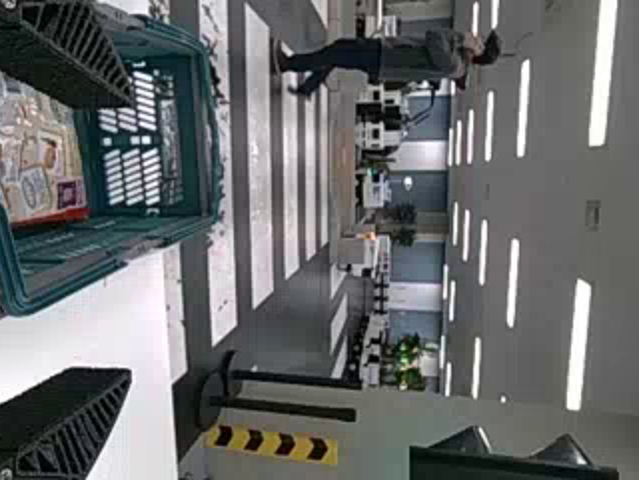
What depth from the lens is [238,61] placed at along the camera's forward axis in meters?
2.934

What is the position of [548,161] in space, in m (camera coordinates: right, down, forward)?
(2.561, -0.888, 4.968)

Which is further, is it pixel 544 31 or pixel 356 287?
pixel 356 287

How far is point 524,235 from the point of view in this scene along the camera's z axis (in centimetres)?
581.8

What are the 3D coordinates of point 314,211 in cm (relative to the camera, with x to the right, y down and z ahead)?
(-7.1, -37.4, 559.5)

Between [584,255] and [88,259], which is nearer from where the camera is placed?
[88,259]

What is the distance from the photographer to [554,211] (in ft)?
15.477

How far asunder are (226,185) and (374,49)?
2036 millimetres

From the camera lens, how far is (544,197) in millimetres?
5081

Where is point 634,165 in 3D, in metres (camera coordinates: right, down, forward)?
(2.204, -0.527, 3.127)

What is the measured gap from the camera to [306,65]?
13.139 ft

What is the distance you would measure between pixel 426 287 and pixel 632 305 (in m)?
10.059

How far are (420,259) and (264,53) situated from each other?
33.968ft

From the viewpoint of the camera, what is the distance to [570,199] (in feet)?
14.016

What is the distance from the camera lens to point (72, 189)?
0.431 metres

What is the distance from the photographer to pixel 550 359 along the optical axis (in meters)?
4.651

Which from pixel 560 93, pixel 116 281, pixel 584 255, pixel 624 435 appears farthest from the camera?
pixel 560 93

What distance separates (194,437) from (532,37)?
6061mm

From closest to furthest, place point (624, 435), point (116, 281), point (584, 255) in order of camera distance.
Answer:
1. point (116, 281)
2. point (624, 435)
3. point (584, 255)

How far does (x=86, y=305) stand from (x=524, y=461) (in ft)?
5.504

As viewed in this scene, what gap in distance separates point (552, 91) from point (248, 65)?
3.597 meters

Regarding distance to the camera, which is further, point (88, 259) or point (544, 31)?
point (544, 31)

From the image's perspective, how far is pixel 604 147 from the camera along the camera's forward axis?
358.7cm
